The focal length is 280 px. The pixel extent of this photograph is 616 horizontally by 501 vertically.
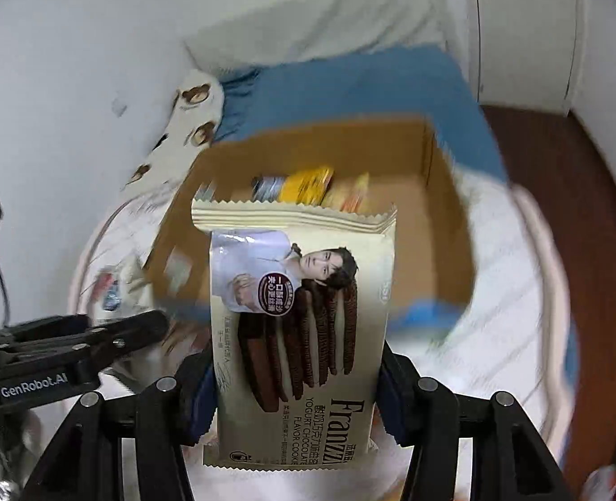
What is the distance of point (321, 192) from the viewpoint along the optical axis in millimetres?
392

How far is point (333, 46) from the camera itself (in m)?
1.225

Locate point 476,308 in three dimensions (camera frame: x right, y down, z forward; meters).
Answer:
(0.195, 0.065, 0.275)

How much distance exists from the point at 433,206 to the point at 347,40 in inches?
54.26

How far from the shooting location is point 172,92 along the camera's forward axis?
124.7 cm

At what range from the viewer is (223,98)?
130.6cm

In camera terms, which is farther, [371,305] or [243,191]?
[243,191]

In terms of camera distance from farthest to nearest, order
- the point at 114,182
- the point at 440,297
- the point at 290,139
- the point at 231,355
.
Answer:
1. the point at 114,182
2. the point at 290,139
3. the point at 440,297
4. the point at 231,355

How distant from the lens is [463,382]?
9.37 inches

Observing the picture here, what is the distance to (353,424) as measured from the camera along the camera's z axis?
90 millimetres

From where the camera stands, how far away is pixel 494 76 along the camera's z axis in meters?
1.208

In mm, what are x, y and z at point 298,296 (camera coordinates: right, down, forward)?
(-3, 15, 87)

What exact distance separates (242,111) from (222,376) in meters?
1.397

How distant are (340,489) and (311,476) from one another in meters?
0.038

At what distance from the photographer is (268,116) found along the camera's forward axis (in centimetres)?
115.6

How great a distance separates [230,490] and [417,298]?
1.125ft

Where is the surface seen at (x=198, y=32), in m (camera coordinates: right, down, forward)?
(-0.625, -1.293, 1.169)

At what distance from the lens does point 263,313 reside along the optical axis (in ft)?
0.283

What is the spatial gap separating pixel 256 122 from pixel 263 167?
89.5 cm

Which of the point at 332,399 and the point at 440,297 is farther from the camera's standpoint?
the point at 440,297

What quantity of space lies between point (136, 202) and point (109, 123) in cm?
77.1

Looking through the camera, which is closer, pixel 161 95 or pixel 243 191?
pixel 243 191

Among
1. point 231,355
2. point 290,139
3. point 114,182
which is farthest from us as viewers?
point 114,182
